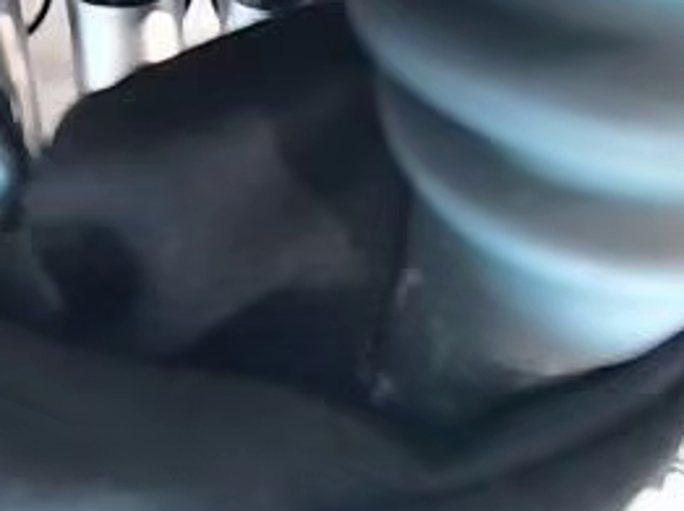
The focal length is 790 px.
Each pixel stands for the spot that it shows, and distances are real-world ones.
point x=345, y=19–point x=390, y=61 distance: 2.7 cm
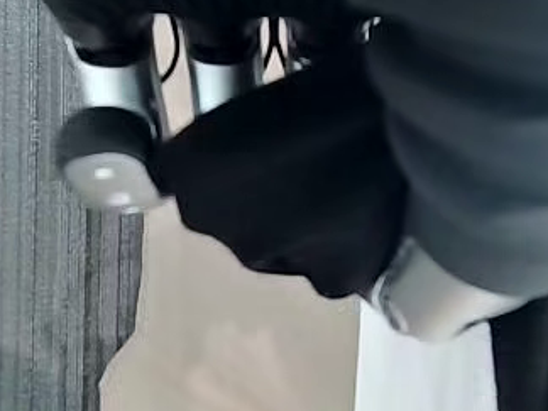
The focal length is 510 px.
point x=374, y=197–the black cloth at x=290, y=180 distance: 1.6 cm
